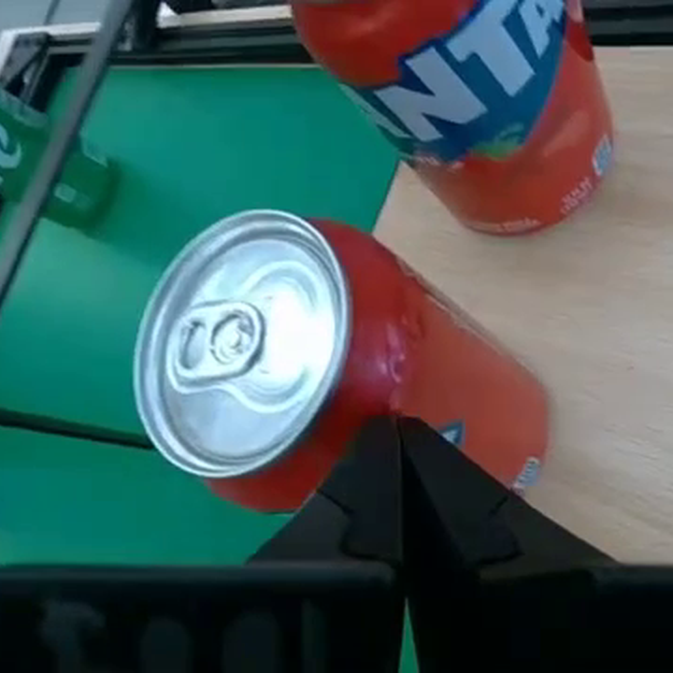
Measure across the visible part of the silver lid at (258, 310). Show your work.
Real size ~ 5.4 cm
Edges: (181, 465), (303, 221)
Size in pixels = sqrt((303 - 181)**2 + (465 - 221)**2) = 273 px
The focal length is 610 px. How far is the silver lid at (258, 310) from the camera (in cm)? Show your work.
Distance = focal length * real size / size in pixels = 610 * 5.4 / 273 = 12.1 cm
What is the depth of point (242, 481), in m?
0.116
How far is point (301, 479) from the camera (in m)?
0.116
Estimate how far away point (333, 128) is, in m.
0.355
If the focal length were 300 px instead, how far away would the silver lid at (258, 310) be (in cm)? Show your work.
Distance = focal length * real size / size in pixels = 300 * 5.4 / 273 = 5.9 cm
